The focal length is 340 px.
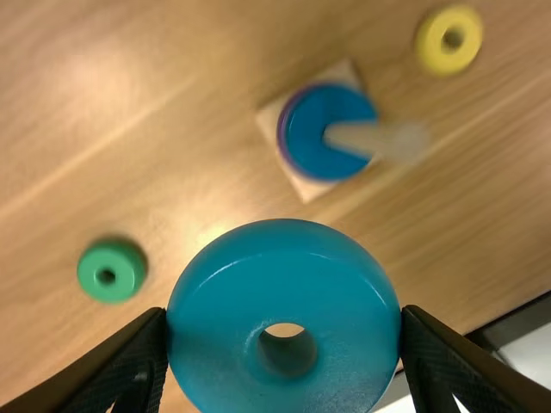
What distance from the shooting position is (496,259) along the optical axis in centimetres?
32.1

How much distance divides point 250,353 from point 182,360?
1.8 centimetres

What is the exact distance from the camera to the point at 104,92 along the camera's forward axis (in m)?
0.278

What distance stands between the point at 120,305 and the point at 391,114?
1.005 ft

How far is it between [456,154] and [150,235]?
0.935ft

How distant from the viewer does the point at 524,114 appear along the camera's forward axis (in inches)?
11.41

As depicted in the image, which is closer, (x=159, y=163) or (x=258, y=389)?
(x=258, y=389)

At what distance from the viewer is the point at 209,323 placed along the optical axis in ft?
0.283

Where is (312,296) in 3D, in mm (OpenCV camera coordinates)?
(8, 23, 85)

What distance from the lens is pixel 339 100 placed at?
23.6cm

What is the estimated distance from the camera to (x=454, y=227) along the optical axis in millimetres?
312

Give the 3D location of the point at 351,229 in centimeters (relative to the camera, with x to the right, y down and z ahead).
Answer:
(6.7, 2.3, 31.1)

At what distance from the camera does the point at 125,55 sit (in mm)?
271

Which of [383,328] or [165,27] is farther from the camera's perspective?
[165,27]

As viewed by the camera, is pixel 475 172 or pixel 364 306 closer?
pixel 364 306

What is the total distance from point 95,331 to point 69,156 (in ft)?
0.566

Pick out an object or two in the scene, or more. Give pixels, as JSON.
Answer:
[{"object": "light blue ring", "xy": [220, 313]}]

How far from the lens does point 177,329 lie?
86mm
